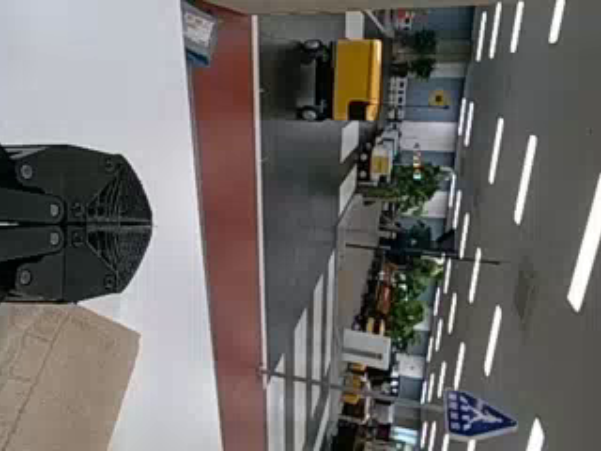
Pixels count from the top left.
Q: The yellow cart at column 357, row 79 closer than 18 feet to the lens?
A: Yes
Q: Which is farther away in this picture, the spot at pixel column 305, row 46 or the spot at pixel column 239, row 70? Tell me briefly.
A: Farther: the spot at pixel column 305, row 46
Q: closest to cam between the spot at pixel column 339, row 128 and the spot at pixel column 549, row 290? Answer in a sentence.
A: The spot at pixel column 549, row 290 is nearer.
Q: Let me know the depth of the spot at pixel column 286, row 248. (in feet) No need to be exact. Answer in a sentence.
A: It's roughly 13 feet from the lens.
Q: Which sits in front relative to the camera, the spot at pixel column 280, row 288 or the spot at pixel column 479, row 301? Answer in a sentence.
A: Pretty sure it's the spot at pixel column 280, row 288.
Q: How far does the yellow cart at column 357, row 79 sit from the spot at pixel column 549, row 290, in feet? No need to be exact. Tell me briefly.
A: Best guess: 10 feet.
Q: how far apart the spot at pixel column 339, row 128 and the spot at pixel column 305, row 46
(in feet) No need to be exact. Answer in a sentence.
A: They're about 8 feet apart.
